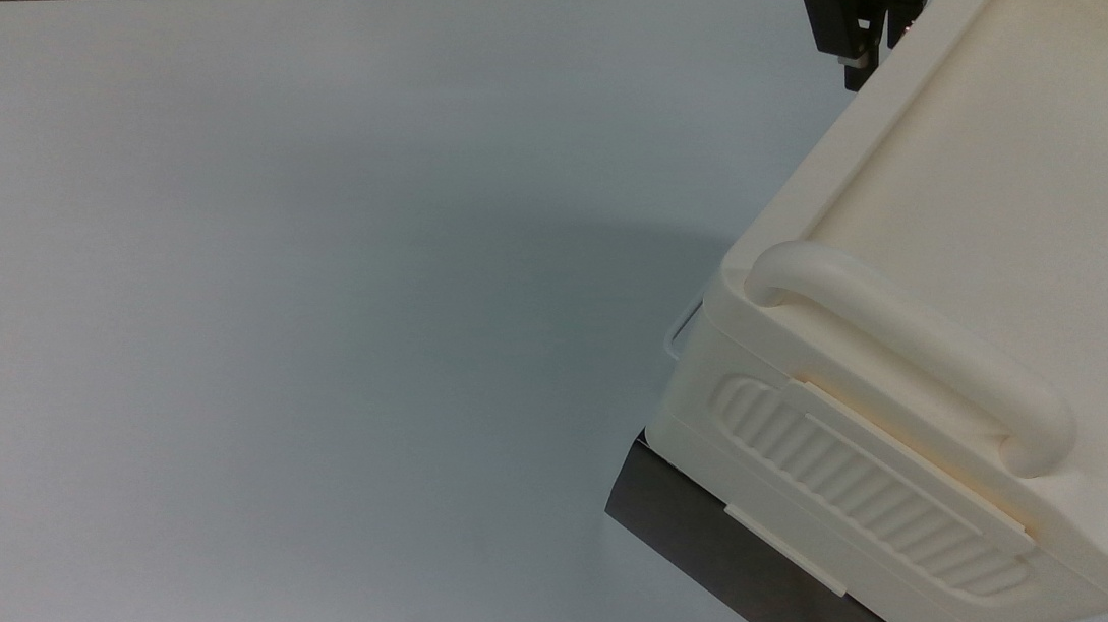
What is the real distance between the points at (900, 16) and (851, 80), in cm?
6.2
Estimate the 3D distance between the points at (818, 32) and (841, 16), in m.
0.027
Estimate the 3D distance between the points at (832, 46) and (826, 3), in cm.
3.8
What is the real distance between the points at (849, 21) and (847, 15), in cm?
0.5
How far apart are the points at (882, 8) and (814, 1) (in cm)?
4.8
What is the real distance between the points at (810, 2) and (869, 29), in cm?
4.8
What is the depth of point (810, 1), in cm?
55.5
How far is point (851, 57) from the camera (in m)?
0.599
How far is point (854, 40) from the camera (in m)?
0.565
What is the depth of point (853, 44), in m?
0.566
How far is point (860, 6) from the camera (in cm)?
57.2
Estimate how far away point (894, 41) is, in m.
0.639
